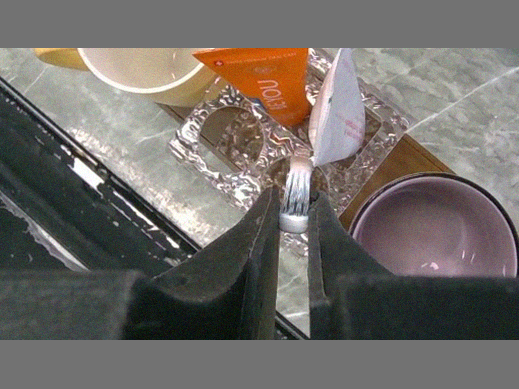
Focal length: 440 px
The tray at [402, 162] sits 18 centimeters from the gripper's fingertips.
